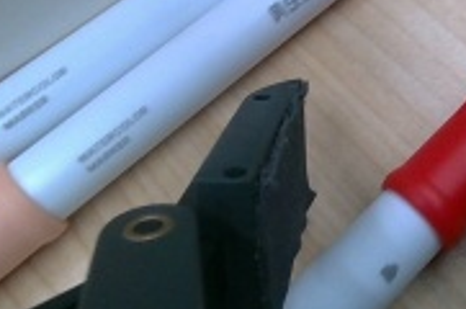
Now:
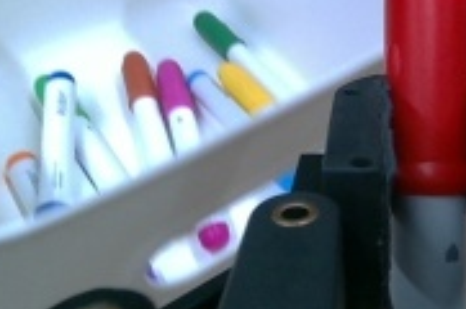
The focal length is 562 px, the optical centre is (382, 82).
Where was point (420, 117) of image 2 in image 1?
moved
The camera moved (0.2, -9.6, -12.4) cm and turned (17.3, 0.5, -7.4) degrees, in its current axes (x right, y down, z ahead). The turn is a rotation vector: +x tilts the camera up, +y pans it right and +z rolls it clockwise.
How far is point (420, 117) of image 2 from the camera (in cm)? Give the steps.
Same point in image 1: it moved, so can't triangulate
Depth by eye ~ 9.7 cm
